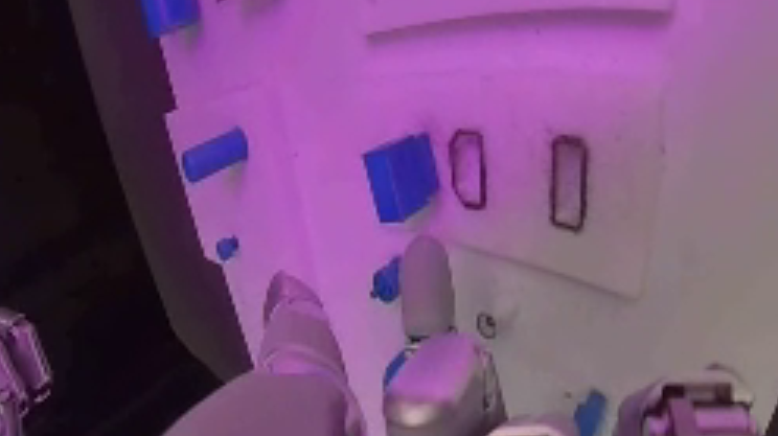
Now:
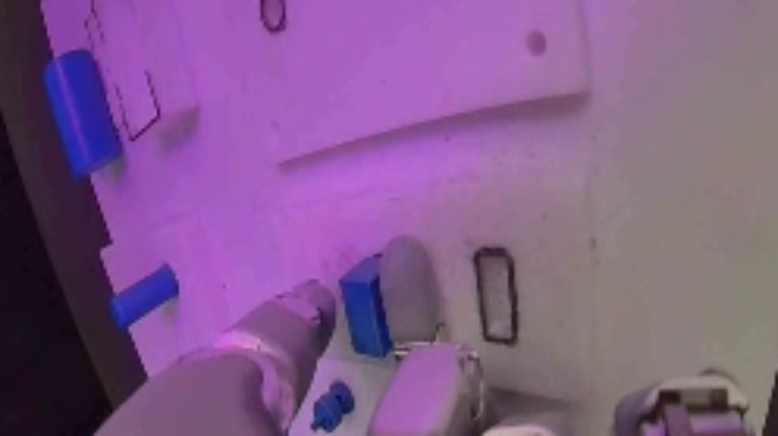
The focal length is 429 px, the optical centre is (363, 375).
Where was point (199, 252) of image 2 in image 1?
[272, 118]
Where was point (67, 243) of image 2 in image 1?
[126, 106]
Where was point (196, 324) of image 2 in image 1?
[262, 188]
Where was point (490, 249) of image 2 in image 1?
[568, 138]
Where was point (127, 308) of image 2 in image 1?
[191, 167]
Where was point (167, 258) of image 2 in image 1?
[239, 122]
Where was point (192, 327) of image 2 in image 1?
[258, 190]
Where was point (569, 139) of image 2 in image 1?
[650, 52]
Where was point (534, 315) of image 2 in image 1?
[602, 205]
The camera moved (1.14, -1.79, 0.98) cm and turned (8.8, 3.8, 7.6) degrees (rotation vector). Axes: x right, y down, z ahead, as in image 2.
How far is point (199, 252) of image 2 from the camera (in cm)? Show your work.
Match in image 1: (272, 118)
Lens distortion: too large to triangulate
Estimated depth ≈ 21.2 cm
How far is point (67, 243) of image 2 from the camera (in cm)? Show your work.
Match in image 1: (126, 106)
Lens distortion: too large to triangulate
Estimated depth ≈ 41.0 cm
